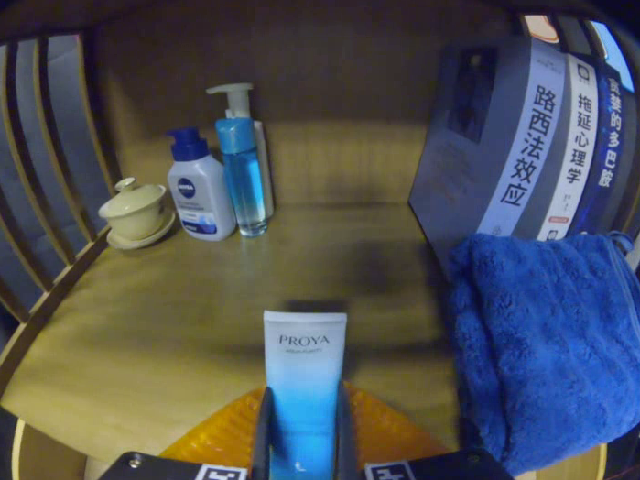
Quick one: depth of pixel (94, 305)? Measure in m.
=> Roughly 0.223m.
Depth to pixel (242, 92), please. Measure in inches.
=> 10.0in from the camera.
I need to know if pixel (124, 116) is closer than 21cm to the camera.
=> No.
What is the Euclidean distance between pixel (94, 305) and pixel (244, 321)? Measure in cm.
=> Close to 15.9cm.
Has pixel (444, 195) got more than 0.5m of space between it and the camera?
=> No.
